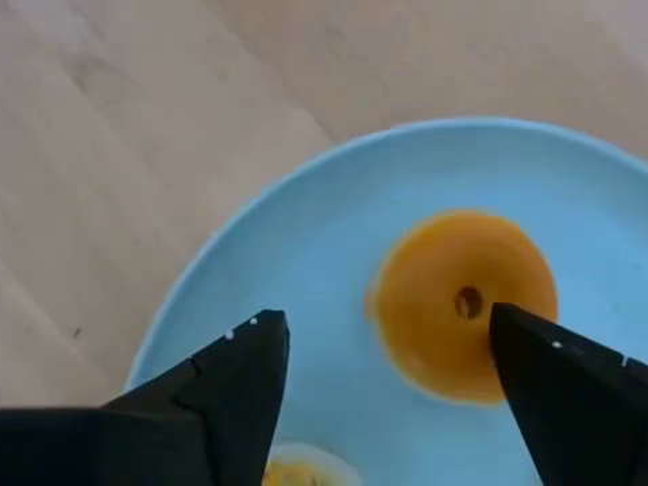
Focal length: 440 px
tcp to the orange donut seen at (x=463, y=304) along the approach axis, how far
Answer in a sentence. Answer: The remaining forward travel before the fingers are even with the orange donut seen at (x=463, y=304) is 5 millimetres.
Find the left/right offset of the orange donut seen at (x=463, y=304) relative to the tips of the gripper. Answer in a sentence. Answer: To be in line with the orange donut seen at (x=463, y=304), the fingertips should slide 19 millimetres to the right.
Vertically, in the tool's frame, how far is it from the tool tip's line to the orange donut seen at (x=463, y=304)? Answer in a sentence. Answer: In the gripper frame, the vertical correction needed to align with the orange donut seen at (x=463, y=304) is 3 millimetres up.
